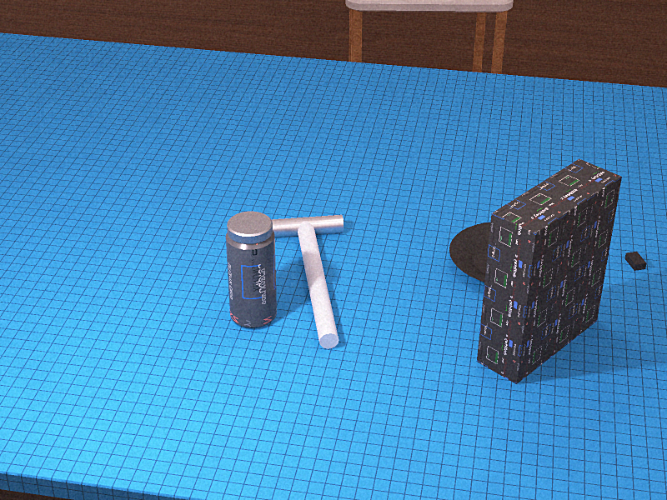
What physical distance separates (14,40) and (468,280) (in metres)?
1.136

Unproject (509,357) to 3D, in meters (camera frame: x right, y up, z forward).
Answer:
(0.213, -0.131, 1.384)

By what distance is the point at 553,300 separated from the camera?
1373 mm

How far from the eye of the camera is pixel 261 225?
1.415 meters

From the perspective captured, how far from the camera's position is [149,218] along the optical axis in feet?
5.574

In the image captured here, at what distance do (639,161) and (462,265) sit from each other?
1.484ft

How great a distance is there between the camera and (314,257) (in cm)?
157.2

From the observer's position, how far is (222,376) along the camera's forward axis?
140.4 cm

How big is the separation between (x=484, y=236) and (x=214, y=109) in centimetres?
59.3

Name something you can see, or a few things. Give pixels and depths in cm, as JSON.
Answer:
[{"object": "jar", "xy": [251, 269], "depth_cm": 142.3}, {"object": "block", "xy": [635, 261], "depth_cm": 159.7}]

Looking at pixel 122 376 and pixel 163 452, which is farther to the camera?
pixel 122 376

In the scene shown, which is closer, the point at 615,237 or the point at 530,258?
the point at 530,258

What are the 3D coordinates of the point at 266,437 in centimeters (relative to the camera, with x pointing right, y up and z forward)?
(-7.8, -21.7, 131.5)

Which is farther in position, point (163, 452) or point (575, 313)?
point (575, 313)

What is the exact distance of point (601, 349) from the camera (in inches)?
57.16

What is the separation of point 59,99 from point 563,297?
1.043 meters

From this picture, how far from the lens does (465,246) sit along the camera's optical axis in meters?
1.624

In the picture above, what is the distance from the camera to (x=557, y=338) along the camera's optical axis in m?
1.428
